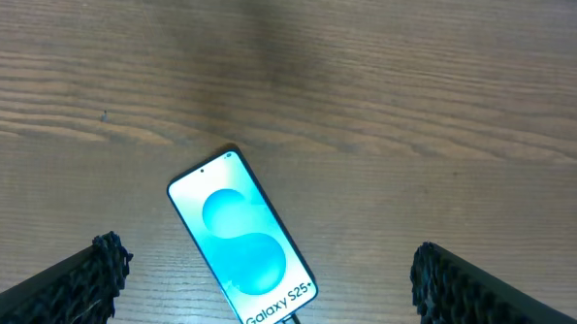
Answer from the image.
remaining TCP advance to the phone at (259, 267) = 137 millimetres
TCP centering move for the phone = Left: 9 millimetres, down: 147 millimetres
